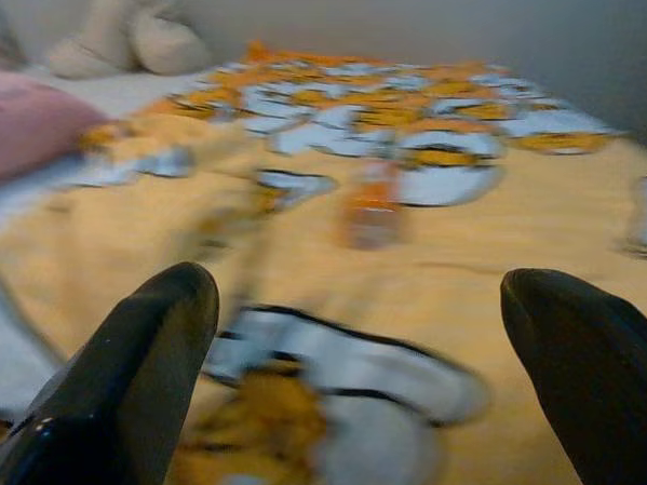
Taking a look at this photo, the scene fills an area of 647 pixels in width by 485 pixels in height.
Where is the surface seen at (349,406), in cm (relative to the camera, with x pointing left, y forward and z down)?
(-1.9, 31.4, 11.7)

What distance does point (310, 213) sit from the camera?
458 millimetres

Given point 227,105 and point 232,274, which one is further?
point 227,105

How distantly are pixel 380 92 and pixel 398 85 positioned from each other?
0.229 feet

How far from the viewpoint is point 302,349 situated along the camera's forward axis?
1.065 feet

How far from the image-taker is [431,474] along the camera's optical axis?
30.6 centimetres

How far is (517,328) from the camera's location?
0.10 meters

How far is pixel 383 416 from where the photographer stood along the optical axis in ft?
1.02

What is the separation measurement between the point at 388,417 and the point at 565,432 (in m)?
0.24

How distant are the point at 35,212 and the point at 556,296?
1.489 ft

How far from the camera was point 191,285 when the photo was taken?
0.09 m

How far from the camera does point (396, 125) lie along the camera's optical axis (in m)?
0.70

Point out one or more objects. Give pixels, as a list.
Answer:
- pale plush toy (122, 36)

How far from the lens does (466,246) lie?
403 mm

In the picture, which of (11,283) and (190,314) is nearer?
(190,314)

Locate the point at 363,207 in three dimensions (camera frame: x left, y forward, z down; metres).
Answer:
(-0.037, 0.411, -0.032)

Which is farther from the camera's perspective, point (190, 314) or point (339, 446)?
point (339, 446)

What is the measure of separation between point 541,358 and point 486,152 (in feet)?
1.77
